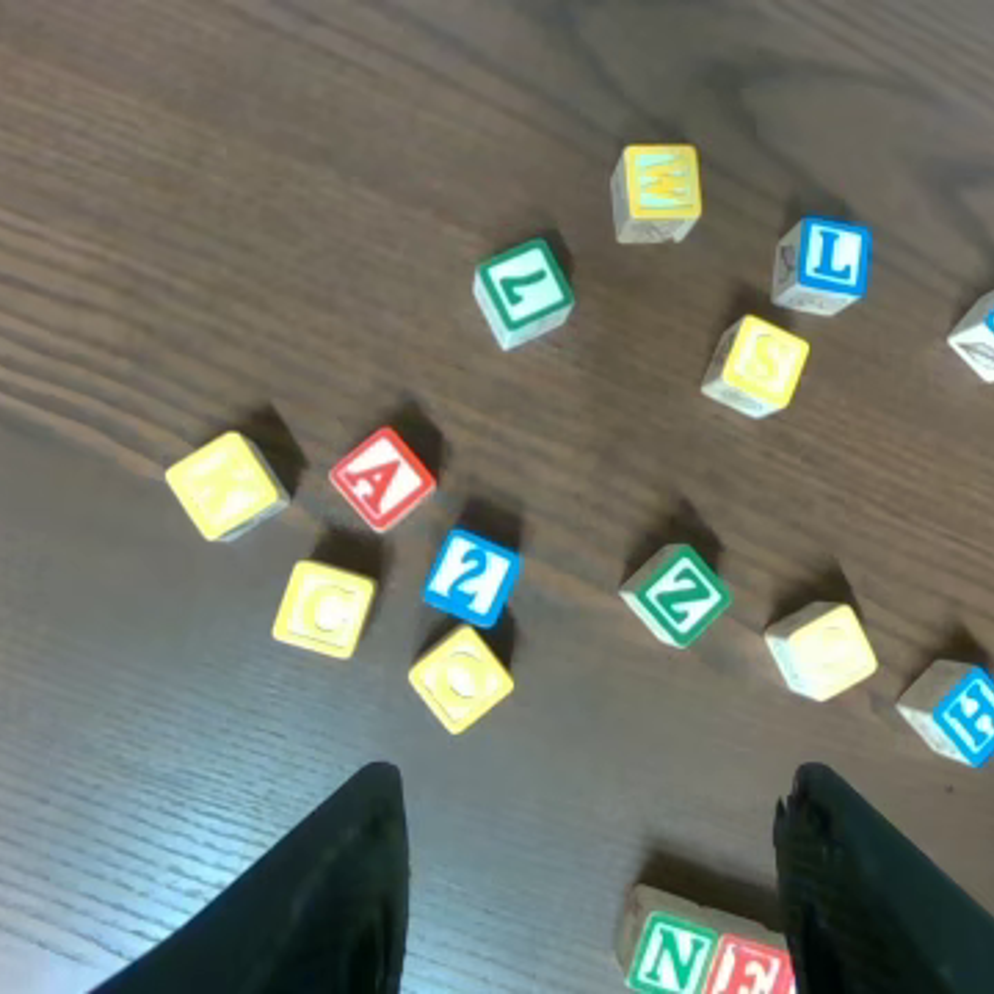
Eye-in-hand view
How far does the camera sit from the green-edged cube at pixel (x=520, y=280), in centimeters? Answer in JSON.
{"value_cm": 35.0}
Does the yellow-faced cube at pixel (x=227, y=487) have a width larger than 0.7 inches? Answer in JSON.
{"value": true}
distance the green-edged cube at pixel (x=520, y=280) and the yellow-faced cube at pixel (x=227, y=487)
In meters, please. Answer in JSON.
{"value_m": 0.135}
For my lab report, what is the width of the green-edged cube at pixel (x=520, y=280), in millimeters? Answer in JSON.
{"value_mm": 36}
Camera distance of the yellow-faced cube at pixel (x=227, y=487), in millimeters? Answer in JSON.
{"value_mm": 326}
